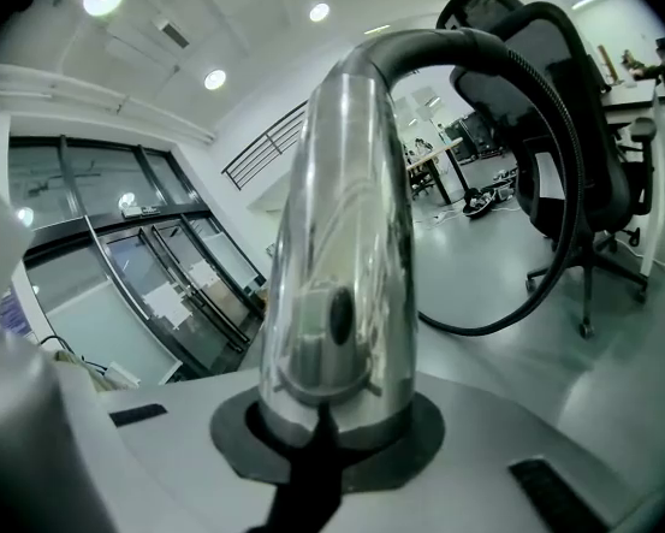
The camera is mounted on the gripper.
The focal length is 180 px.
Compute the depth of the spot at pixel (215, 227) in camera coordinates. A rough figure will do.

Approximately 377 cm.

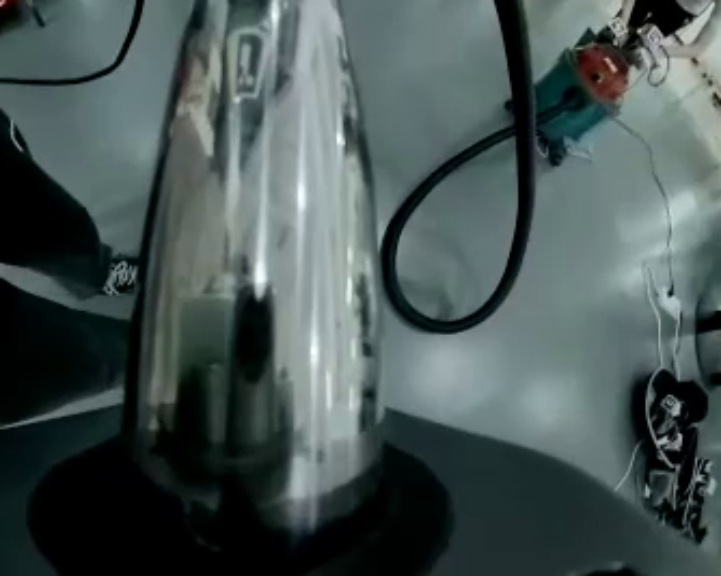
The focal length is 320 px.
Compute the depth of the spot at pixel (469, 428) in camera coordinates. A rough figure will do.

Approximately 103 cm.

